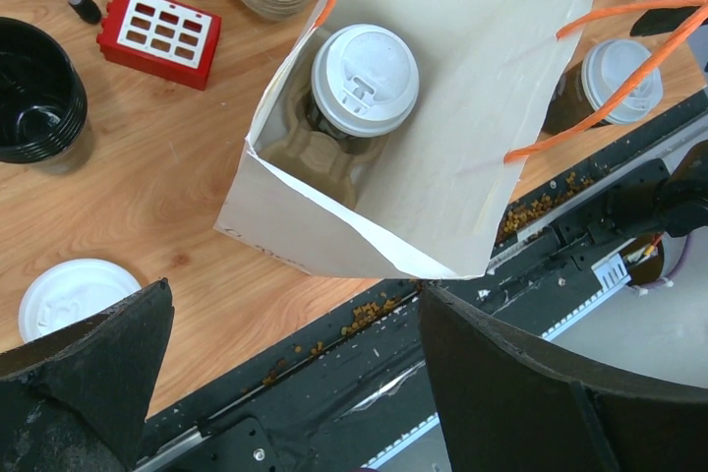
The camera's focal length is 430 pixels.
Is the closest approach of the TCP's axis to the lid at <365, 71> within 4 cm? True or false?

False.

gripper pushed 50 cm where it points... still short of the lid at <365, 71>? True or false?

False.

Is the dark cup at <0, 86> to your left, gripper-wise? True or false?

True.

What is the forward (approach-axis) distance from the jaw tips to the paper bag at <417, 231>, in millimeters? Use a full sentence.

Along where the gripper points, the separation between its tips and the paper bag at <417, 231> is 88 mm.

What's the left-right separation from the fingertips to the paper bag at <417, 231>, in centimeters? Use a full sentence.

The lateral offset of the paper bag at <417, 231> from the gripper fingertips is 7.4 cm to the right.

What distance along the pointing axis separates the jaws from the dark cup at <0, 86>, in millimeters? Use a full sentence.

Looking down the gripper's axis, the fingertips are behind the dark cup at <0, 86> by 211 mm.

